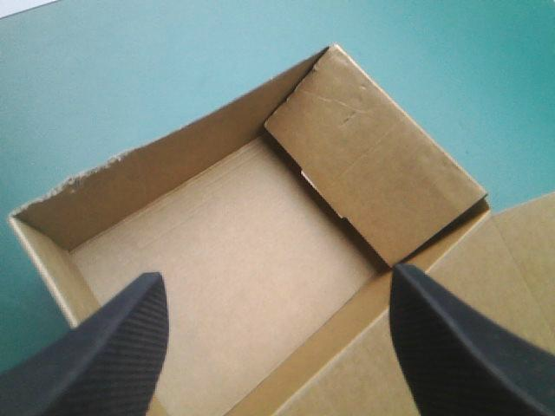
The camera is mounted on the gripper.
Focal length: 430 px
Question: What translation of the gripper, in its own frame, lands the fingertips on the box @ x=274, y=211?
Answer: 1 mm right; 94 mm down; 269 mm forward

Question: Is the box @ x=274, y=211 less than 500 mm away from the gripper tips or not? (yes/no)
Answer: yes

